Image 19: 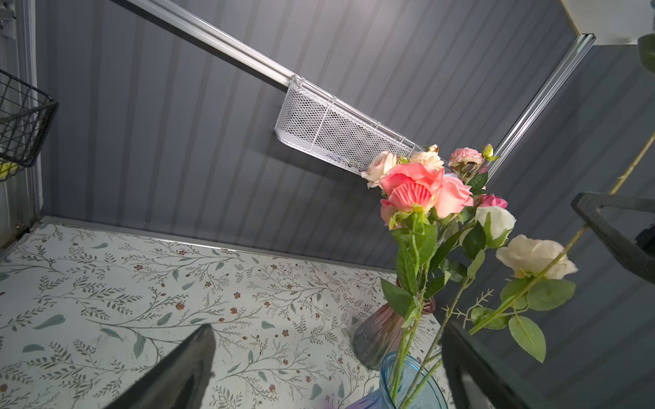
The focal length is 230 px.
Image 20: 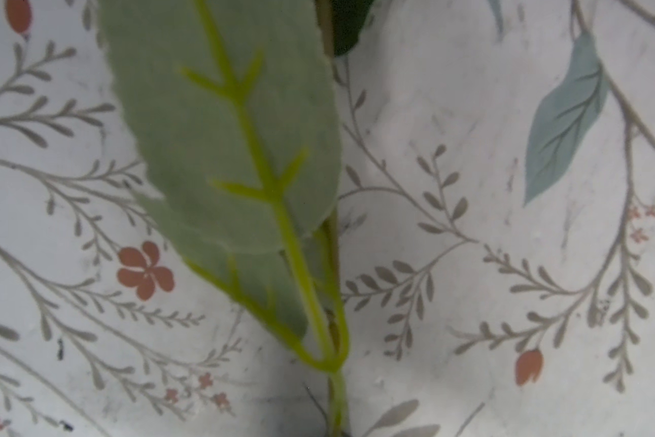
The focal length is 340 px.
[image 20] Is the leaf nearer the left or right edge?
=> right
